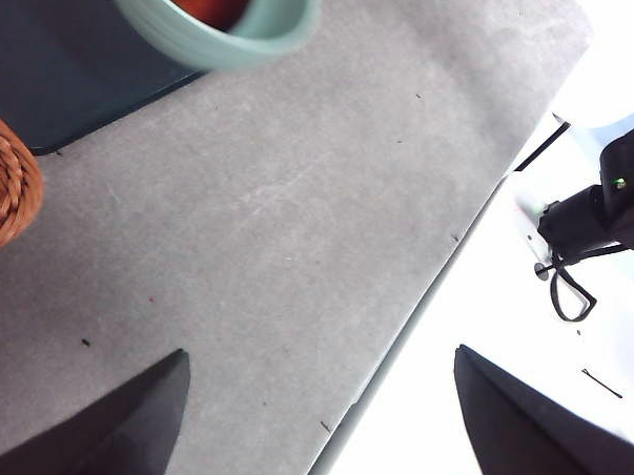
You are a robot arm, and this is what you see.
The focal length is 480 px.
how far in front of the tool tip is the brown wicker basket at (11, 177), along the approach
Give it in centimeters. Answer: 12.0 centimeters
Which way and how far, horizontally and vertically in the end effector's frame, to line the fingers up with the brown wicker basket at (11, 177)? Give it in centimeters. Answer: 14.9 centimeters to the left and 2.2 centimeters up
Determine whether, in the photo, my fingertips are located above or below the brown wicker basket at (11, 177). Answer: below
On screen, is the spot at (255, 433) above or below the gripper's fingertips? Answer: below
